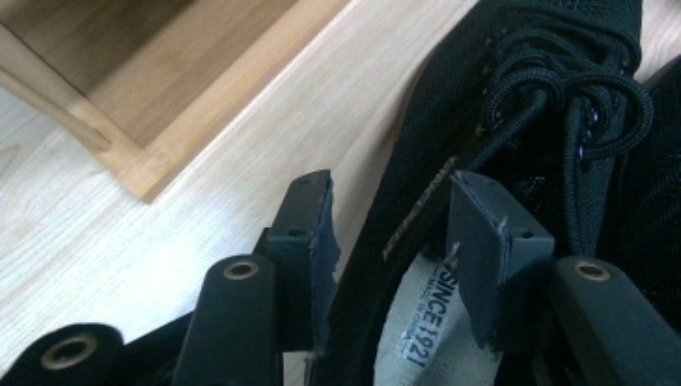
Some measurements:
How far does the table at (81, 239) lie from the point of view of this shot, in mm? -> 226 mm
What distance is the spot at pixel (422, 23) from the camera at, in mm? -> 252 mm
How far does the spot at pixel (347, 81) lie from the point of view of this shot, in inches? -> 9.6 in
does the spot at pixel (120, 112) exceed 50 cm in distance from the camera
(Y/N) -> N
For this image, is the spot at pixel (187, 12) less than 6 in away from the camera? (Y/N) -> N
